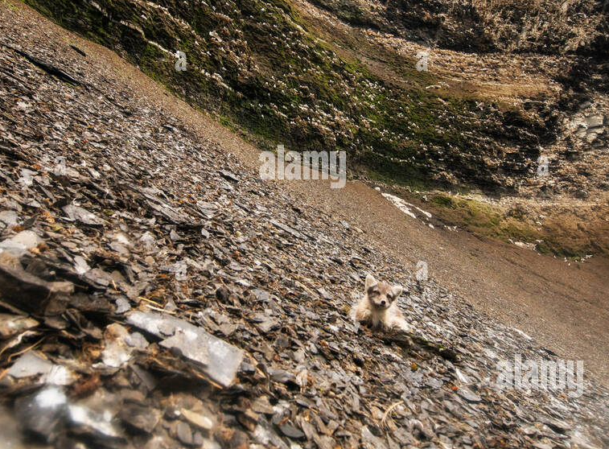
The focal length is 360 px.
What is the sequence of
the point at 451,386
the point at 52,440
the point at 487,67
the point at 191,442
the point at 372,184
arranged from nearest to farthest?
the point at 52,440 → the point at 191,442 → the point at 451,386 → the point at 372,184 → the point at 487,67

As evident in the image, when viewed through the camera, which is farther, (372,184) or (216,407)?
(372,184)

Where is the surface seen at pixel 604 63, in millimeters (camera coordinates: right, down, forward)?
(28206, -15327, 32949)

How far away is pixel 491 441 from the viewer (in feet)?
15.1

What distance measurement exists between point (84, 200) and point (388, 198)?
2319 centimetres

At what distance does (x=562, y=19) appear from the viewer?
113 feet

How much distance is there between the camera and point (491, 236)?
26.0 m

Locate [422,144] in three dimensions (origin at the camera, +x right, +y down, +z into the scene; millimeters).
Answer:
(9447, -6552, 28391)

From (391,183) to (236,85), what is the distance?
13.3m

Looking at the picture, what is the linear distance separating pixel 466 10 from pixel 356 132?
2222cm

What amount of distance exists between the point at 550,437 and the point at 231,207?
272 inches

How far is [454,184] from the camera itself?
2813 cm

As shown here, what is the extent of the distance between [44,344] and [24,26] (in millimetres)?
15047

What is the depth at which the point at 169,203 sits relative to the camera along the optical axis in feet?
19.6

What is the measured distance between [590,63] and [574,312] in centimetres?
2727

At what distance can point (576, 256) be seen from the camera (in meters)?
25.5

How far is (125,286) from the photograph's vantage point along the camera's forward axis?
3.43 meters

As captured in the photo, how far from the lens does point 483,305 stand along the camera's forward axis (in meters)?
14.0

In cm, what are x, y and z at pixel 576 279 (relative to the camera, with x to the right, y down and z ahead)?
(1759, 346, 2355)

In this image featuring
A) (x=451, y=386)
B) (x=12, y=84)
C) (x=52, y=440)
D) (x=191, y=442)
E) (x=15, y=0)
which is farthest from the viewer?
(x=15, y=0)

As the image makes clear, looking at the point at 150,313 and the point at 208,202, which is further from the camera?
the point at 208,202

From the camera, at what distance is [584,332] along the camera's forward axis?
56.2ft

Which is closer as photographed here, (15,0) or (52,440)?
(52,440)
